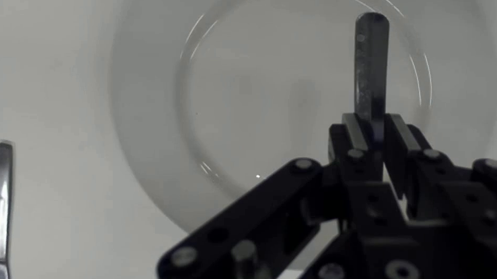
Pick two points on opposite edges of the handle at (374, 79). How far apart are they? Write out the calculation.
Real span ≈ 1.5 cm
Edge pixels: (354, 78), (386, 80)
Apparent span = √((386 − 354)² + (80 − 78)²) = 32 px
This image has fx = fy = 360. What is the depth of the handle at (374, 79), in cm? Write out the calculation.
Depth = focal length × real span ÷ apparent span = 360 × 1.5 ÷ 32 = 16.9 cm
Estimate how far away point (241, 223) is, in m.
0.092
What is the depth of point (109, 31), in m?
0.254
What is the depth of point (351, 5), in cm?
23.8
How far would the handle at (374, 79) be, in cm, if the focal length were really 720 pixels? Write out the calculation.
Depth = focal length × real span ÷ apparent span = 720 × 1.5 ÷ 32 = 33.8 cm
